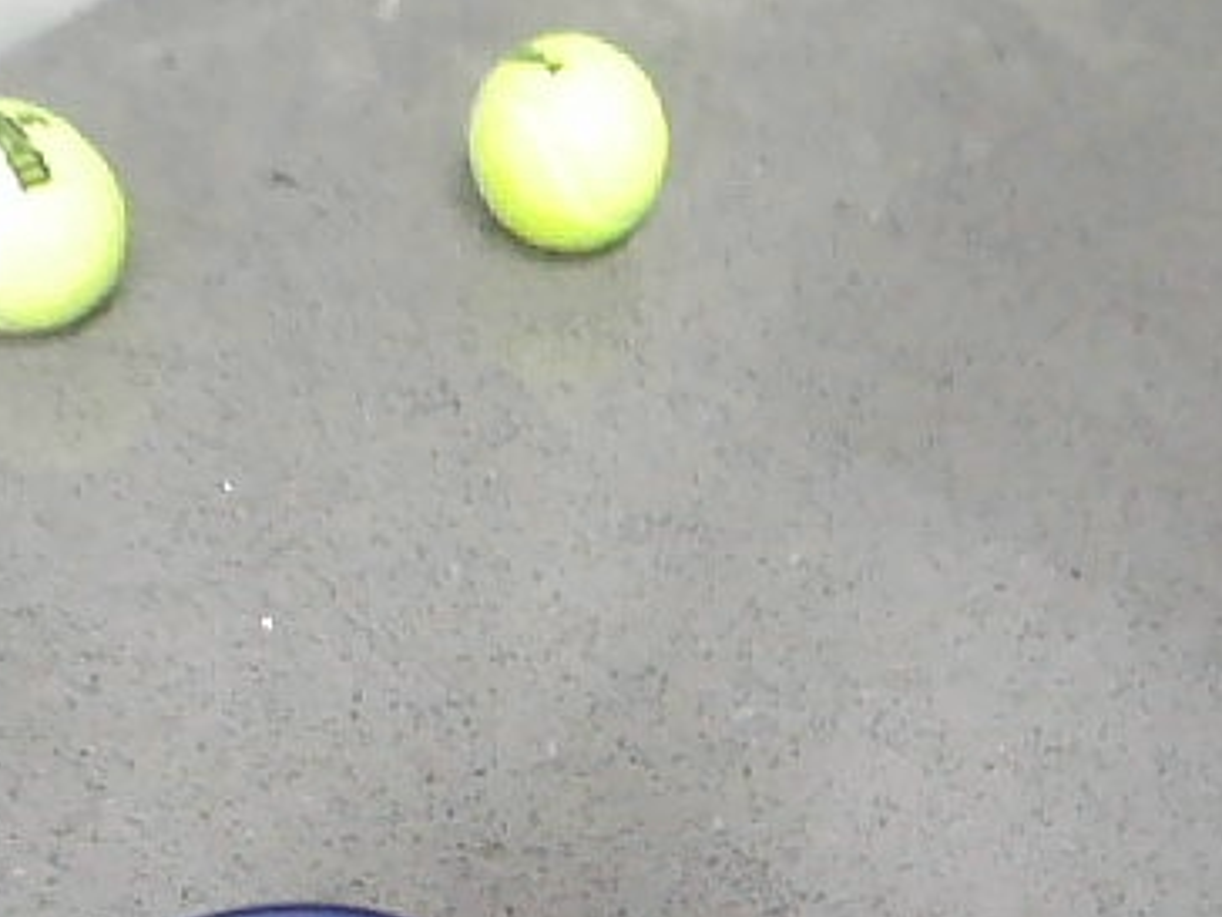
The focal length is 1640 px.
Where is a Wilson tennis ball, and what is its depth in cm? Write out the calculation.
Pixel: (8, 213)
Endpoints: (6, 99), (6, 330)
Size in pixels = 330 − 99 = 231 px
True size ≈ 6.7 cm
Depth = focal length × true size ÷ size in pixels = 1640 × 6.7 ÷ 231 = 47.6 cm
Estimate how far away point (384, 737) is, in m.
0.461
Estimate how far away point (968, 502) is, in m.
0.534
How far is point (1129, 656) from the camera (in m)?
0.506
